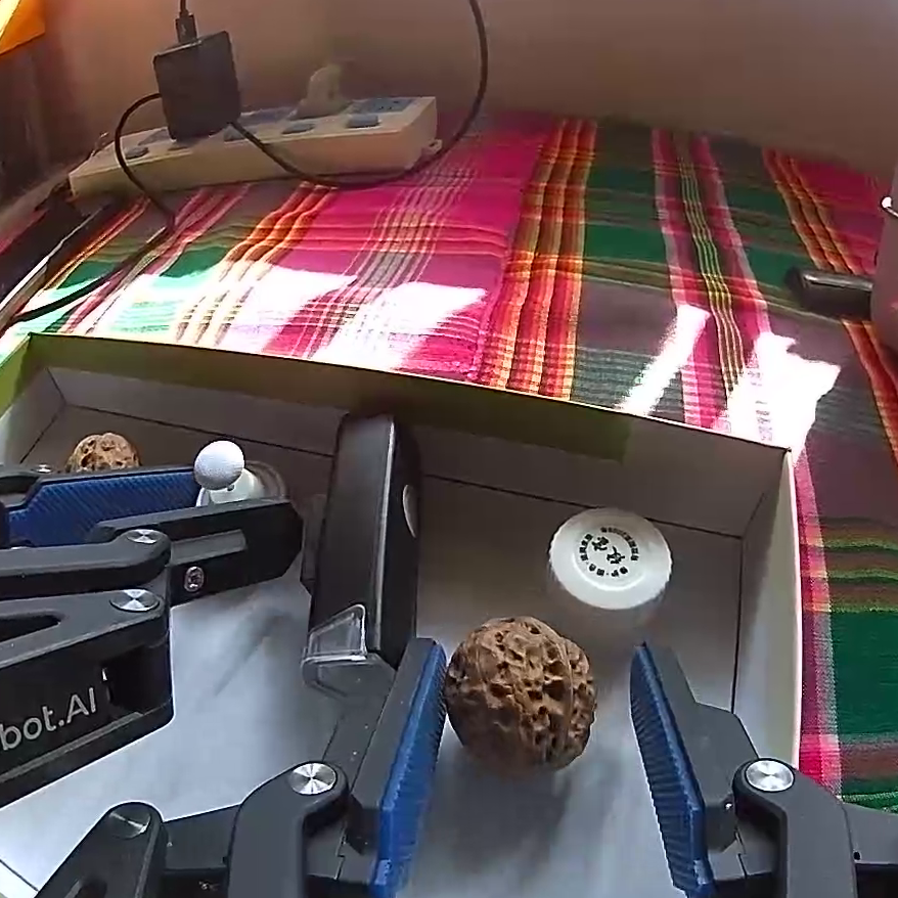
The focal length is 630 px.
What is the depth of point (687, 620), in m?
0.144
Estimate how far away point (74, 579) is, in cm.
7.6
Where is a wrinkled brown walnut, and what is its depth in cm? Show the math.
Location: (517, 683)
Edge pixels: (512, 618), (527, 770)
Span in pixels = √((527 - 512)² + (770 - 618)²) = 153 px
Physical span ≈ 2.9 cm
Depth = focal length · physical span / span in pixels = 630 · 2.9 / 153 = 11.9 cm
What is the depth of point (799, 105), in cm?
34.1
